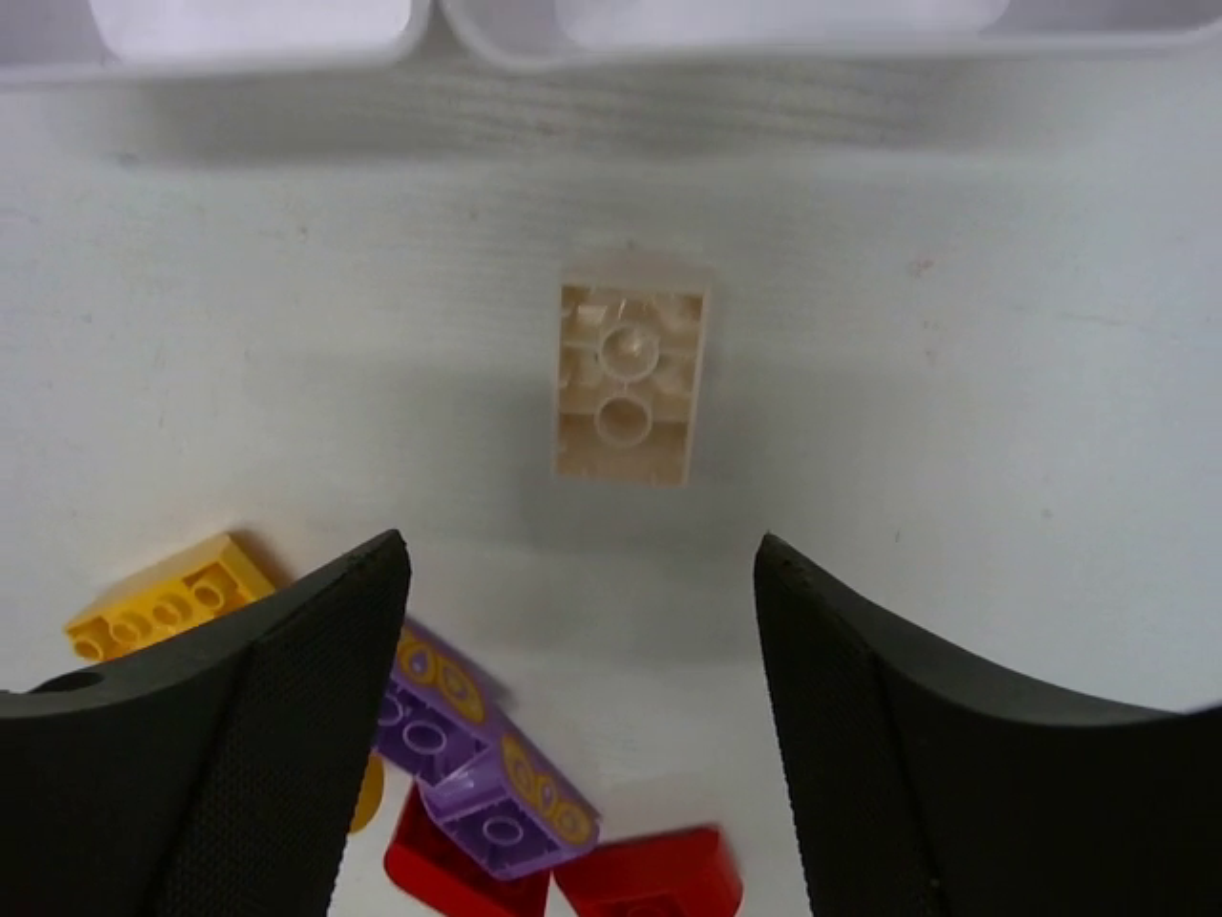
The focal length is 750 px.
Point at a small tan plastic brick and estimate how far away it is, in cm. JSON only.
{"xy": [623, 388], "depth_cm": 16.5}
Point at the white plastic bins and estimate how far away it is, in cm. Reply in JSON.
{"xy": [804, 31], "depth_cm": 14.6}
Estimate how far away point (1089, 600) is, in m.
0.208
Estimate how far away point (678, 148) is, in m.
0.159
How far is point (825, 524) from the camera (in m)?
0.202
